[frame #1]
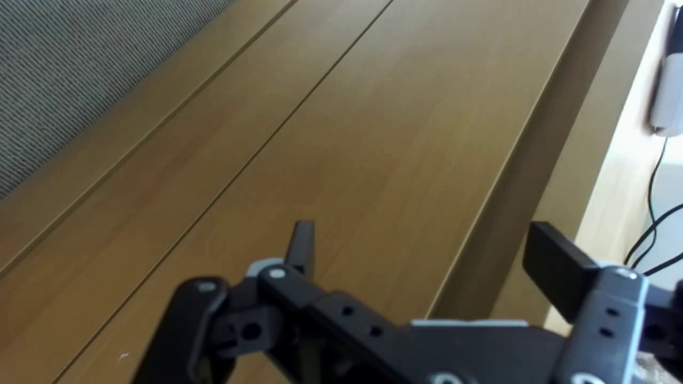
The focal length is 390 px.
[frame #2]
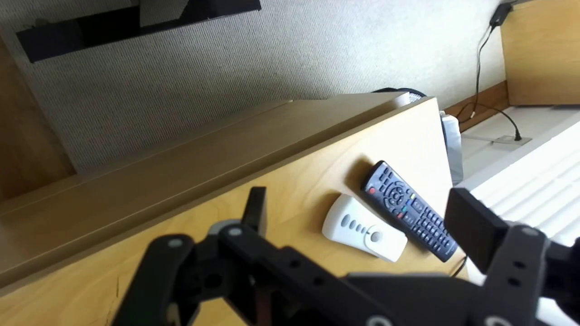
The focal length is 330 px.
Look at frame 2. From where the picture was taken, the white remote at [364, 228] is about 41.7 centimetres away.
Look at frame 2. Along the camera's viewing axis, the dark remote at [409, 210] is 45.2 centimetres out.
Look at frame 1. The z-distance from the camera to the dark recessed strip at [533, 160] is 22.6 centimetres.
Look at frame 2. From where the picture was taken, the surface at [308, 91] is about 119.5 centimetres away.
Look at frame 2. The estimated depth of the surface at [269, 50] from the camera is 111.3 centimetres.
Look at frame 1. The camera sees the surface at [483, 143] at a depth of 24.0 centimetres.
